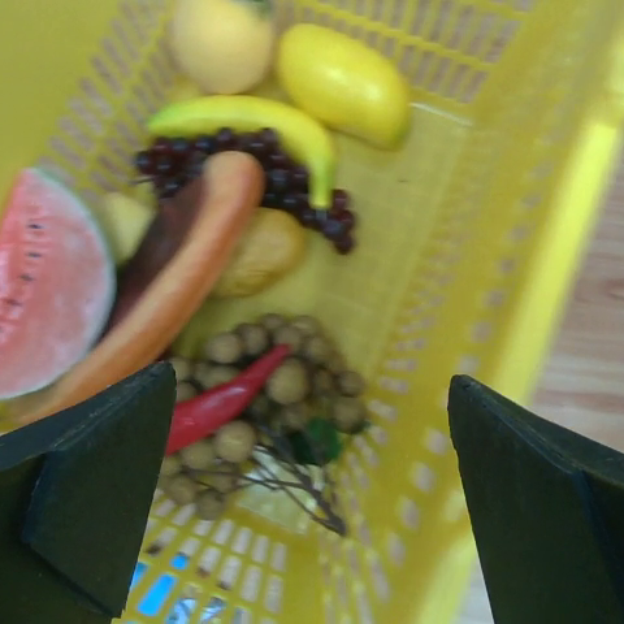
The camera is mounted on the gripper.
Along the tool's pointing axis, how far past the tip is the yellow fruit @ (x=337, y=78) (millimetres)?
The yellow fruit @ (x=337, y=78) is 304 mm ahead.

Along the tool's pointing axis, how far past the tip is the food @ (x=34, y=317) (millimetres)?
The food @ (x=34, y=317) is 123 mm ahead.

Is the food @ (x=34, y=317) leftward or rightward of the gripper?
Pretty sure it's left.

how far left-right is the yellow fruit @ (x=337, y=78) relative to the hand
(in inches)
For the yellow fruit @ (x=337, y=78): 0.5 in right.

